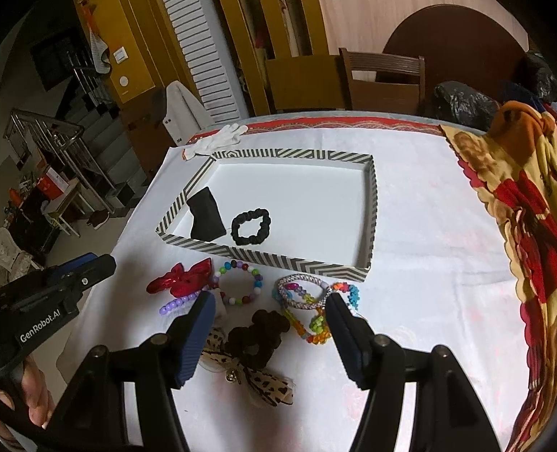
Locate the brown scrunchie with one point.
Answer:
(258, 334)

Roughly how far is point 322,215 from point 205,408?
1.005 ft

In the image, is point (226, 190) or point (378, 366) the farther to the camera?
point (226, 190)

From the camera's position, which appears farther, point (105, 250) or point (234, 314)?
point (105, 250)

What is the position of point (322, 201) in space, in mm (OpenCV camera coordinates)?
(70, -39, 344)

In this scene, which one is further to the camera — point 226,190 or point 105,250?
point 105,250

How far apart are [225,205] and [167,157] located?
1.174 ft

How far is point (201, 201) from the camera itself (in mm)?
348

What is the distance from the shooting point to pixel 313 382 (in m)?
0.19

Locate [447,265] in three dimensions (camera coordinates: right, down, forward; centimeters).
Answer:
(23.5, 5.0, 23.7)

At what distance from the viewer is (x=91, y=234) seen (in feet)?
5.77

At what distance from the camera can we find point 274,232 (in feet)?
1.05

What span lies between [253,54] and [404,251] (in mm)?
1049

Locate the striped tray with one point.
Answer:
(371, 194)

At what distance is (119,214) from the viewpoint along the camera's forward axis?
1.81 metres

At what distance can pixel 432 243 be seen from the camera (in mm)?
263

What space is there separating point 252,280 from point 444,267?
0.876 ft

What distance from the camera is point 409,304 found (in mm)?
219

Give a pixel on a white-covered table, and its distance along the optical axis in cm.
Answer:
[422, 208], 30.4 cm

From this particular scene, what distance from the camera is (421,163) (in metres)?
0.37
